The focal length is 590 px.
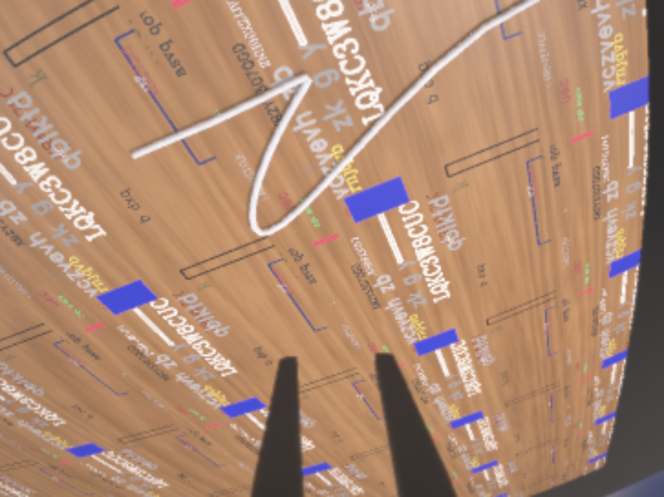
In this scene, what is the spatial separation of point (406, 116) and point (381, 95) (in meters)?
0.018

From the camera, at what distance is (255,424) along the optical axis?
469 millimetres

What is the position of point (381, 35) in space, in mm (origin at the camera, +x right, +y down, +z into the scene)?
(22, -91, 243)

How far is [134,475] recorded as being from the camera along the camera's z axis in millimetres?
515

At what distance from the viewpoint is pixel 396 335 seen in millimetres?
408

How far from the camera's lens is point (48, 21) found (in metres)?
0.207

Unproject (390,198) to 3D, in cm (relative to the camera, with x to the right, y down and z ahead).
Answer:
(3.1, -2.7, 31.3)

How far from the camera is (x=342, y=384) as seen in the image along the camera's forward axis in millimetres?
444

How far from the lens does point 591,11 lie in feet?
0.819

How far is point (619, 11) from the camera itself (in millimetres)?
251

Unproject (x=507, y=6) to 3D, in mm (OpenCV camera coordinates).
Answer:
(80, -107, 242)

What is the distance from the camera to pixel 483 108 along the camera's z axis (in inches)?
11.06

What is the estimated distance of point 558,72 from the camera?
0.893 ft
